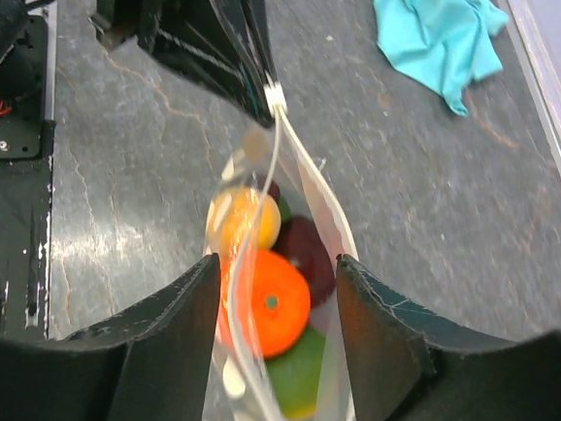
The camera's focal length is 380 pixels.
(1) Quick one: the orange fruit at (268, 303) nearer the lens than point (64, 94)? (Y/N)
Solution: Y
